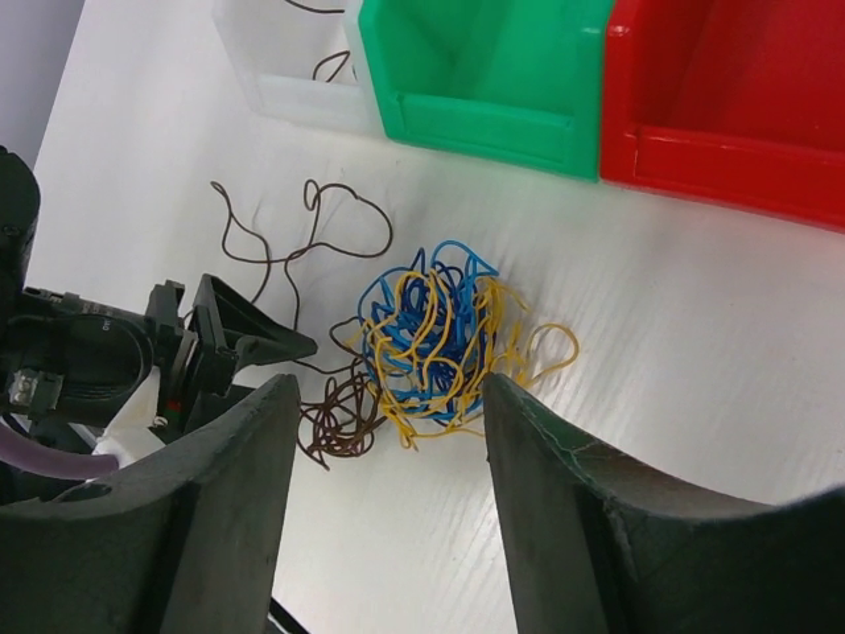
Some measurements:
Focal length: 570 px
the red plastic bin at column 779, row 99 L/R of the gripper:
right
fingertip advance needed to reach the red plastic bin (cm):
14.1
